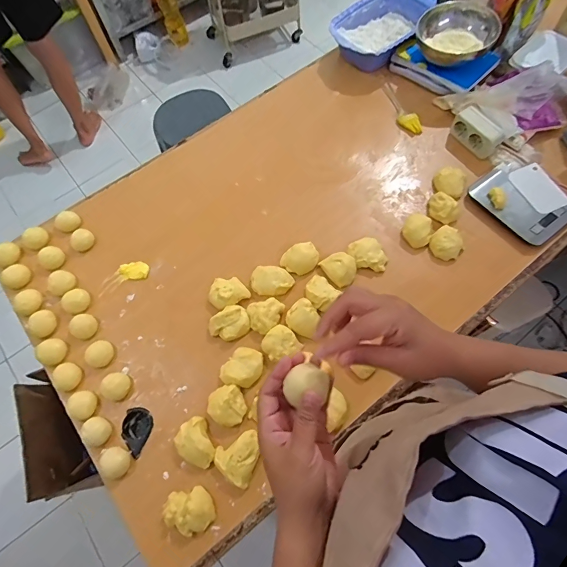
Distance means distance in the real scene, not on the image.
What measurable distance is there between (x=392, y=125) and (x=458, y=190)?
0.773ft

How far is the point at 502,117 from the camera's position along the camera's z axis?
799mm

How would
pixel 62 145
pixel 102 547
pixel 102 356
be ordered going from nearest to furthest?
pixel 102 356
pixel 102 547
pixel 62 145

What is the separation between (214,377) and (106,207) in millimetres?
444

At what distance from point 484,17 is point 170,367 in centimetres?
101.0

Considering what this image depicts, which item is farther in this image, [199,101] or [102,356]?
[199,101]

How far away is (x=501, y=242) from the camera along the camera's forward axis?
715 mm

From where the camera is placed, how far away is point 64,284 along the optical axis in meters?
0.723

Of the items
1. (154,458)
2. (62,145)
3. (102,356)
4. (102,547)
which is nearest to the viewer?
(154,458)

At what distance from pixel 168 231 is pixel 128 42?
6.435 feet

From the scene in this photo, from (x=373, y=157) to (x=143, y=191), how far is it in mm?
521

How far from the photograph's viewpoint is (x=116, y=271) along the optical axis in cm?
74.6

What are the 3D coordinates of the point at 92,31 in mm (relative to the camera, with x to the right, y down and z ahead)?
(-1010, -1331, 1998)

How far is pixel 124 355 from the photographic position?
0.671m

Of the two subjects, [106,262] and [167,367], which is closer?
[167,367]

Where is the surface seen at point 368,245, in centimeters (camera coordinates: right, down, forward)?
(16.3, -7.2, 70.5)

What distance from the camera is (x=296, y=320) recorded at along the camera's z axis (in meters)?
0.660

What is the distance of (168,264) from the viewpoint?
29.30 inches

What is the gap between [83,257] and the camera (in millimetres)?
762

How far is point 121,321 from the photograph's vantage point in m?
0.701

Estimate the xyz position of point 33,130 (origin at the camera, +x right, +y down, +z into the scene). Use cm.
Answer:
(-115.9, -70.6, 174.0)

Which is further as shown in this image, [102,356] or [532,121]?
[532,121]

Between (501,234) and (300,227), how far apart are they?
397 millimetres
